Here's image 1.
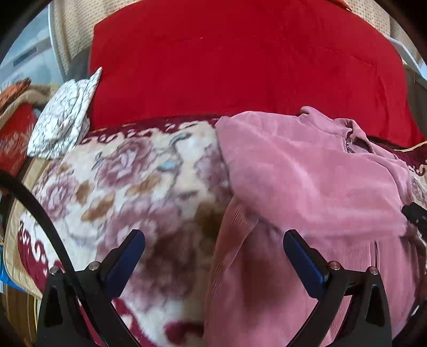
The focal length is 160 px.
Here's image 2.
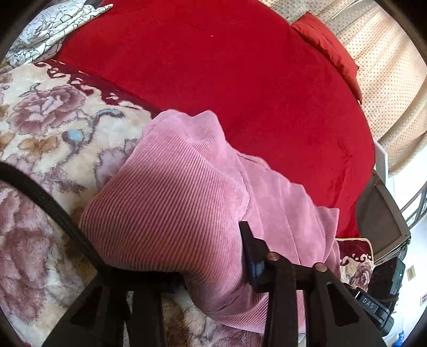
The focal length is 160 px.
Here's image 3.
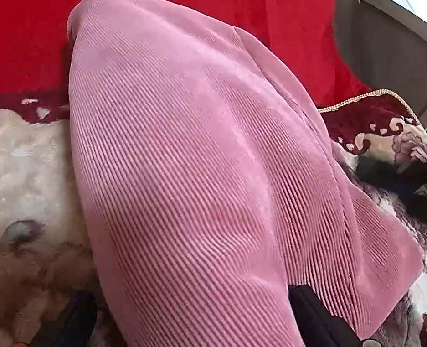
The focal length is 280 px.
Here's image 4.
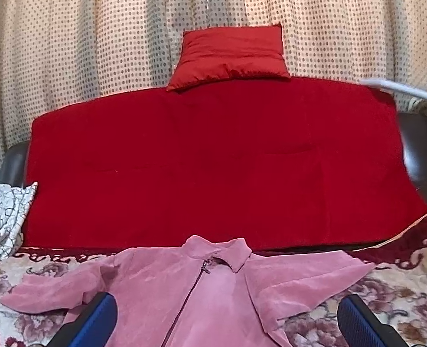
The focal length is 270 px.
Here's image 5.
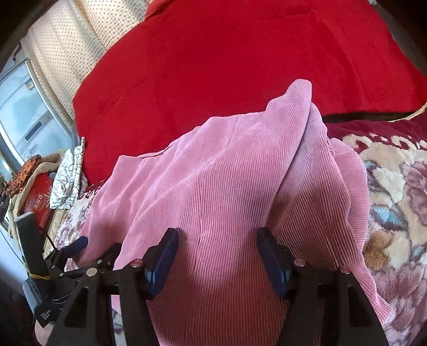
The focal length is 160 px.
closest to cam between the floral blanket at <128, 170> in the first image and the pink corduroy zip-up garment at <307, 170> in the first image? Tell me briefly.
The pink corduroy zip-up garment, I think.
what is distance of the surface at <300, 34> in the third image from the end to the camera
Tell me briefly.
Looks like 51.5 cm.
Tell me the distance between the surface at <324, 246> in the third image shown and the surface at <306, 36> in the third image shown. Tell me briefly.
The distance is about 54.4 cm.
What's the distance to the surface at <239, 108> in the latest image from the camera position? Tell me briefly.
30.8 cm, roughly.
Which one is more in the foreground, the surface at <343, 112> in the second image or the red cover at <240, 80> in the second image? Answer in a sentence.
The red cover at <240, 80> in the second image sits closer.
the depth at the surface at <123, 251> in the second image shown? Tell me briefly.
Close to 6.3 cm.
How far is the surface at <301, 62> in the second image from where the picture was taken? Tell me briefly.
Roughly 36.2 cm from the viewpoint.
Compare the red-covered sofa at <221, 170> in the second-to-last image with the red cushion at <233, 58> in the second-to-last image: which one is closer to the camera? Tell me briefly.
The red-covered sofa, I think.
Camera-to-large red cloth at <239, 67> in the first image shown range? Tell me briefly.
Close to 37.3 cm.
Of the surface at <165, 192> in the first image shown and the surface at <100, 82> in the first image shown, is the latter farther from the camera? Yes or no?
yes
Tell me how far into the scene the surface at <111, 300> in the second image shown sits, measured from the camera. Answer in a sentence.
The surface at <111, 300> in the second image shown sits about 4.8 cm away.
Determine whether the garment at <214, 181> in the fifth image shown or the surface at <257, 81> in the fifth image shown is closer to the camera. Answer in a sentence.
The garment at <214, 181> in the fifth image shown is nearer the lens.
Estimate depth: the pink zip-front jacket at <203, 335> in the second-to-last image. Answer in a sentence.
The pink zip-front jacket at <203, 335> in the second-to-last image sits about 35.7 cm away.
